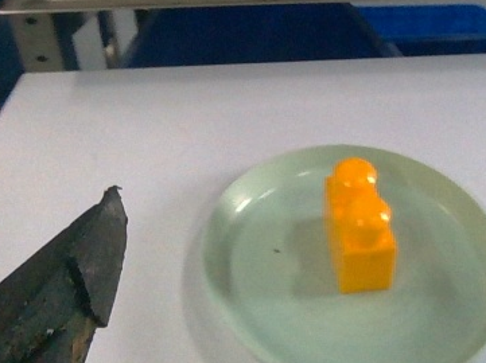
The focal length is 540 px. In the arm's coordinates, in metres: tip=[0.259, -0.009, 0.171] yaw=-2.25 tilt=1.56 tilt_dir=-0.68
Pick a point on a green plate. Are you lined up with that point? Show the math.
Green plate: at (284, 292)
Going straight down, the gripper lands: below the image
Gap right in the image ≈ -0.015 m
Gap up in the image ≈ 0.137 m
Image right, in the arm's axes = (cos(yaw), sin(yaw)) = (cos(-2.25), sin(-2.25)) = (-0.628, -0.778)
Image up, in the arm's axes = (-sin(yaw), cos(yaw)) = (0.778, -0.628)
Move = gap right * image right + gap up * image up = -0.015 * (-0.628, -0.778) + 0.137 * (0.778, -0.628) = (0.116, -0.074) m
Goal = tip + move = (0.259, -0.009) + (0.116, -0.074) = (0.375, -0.083) m
Distance to move = sqrt(0.116^2 + (-0.074)^2) = 0.138 m
Lined up (within 0.02 m)? 0.138 >= 0.02, so no
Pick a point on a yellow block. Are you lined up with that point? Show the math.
Yellow block: at (361, 226)
Going straight down, the gripper lands: below the image
Gap right in the image ≈ 0.028 m
Gap up in the image ≈ 0.141 m
Image right, in the arm's axes = (cos(yaw), sin(yaw)) = (cos(-2.25), sin(-2.25)) = (-0.628, -0.778)
Image up, in the arm's axes = (-sin(yaw), cos(yaw)) = (0.778, -0.628)
Move = gap right * image right + gap up * image up = 0.028 * (-0.628, -0.778) + 0.141 * (0.778, -0.628) = (0.092, -0.110) m
Goal = tip + move = (0.259, -0.009) + (0.092, -0.110) = (0.351, -0.119) m
Distance to move = sqrt(0.092^2 + (-0.110)^2) = 0.143 m
Lined up (within 0.02 m)? 0.143 >= 0.02, so no
